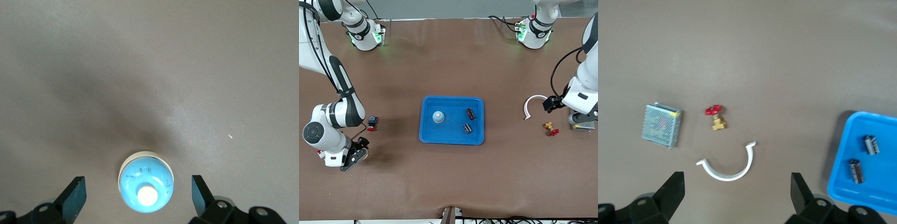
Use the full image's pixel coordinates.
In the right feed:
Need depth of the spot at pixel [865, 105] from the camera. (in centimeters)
49.7
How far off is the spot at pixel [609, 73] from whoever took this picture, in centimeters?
60.0
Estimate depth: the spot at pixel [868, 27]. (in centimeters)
47.1
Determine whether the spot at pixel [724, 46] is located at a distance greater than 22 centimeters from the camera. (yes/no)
Yes.
